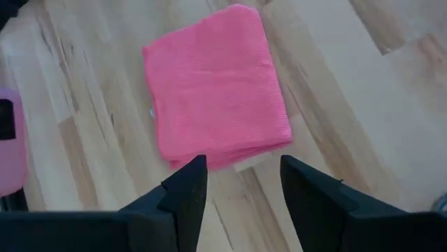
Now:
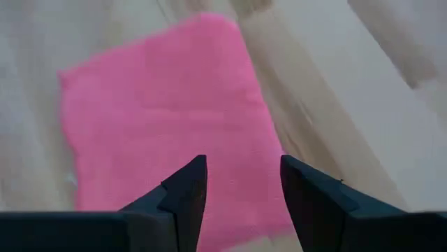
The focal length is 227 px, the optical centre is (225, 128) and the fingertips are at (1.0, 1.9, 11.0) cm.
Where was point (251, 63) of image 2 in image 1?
[265, 39]
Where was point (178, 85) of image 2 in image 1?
[217, 55]
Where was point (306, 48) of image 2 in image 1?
[306, 25]
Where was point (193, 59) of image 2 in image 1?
[227, 37]
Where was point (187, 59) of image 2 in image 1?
[223, 37]
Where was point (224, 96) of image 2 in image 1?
[246, 61]
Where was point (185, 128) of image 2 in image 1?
[220, 82]
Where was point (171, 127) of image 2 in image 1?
[212, 82]
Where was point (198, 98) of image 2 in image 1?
[229, 62]
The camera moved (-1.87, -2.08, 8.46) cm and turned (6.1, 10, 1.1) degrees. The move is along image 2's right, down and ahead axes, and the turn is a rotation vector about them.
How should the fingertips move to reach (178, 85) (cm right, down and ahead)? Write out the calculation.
In image 1: (217, 55)
Lens distortion: small
Without the rotation = (217, 55) rotated by (-6.1, -10, -1.1) degrees = (176, 80)
Parallax in y = 80 − 85 = -5 px, too small to triangulate
Estimated depth ≈ 15.7 cm
Right of the camera = (x − centre x) × depth / focal length = (178 − 225) × 15.7 / 227 = -3.3 cm
Down from the camera = (y − centre y) × depth / focal length = (85 − 128) × 15.7 / 227 = -3.0 cm
From the fingertips = (right, down, depth) − fingertips = (-3.3, -3.0, 15.7) − (1.0, 1.9, 11.0) = (-4.3, -4.9, 4.7) cm
Is that point where the fingertips would close? no
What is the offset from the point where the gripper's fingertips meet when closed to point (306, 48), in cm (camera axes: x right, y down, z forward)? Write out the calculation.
In image 1: (306, 25)
Lens distortion: small
Without the rotation = (306, 25) rotated by (-6.1, -10, -1.1) degrees = (260, 56)
Parallax in x = 260 − 306 = -46 px
Pixels from centre = 260 − 225 = 35 px
Depth = (focal length × move right − pixels from centre × move ahead) / parallax = (227 × (-1.87) − 35 × 8.46) / (-46) = (-424.49 − 296.1) / (-46) = -720.59 / (-46) = 15.7 cm
Right of the camera = (x − centre x) × depth / focal length = (306 − 225) × 15.7 / 227 = 5.6 cm
Down from the camera = (y − centre y) × depth / focal length = (48 − 128) × 15.7 / 227 = -5.5 cm
From the fingertips = (right, down, depth) − fingertips = (5.6, -5.5, 15.7) − (1.0, 1.9, 11.0) = (4.6, -7.4, 4.7) cm
Is that point where the fingertips would close? no
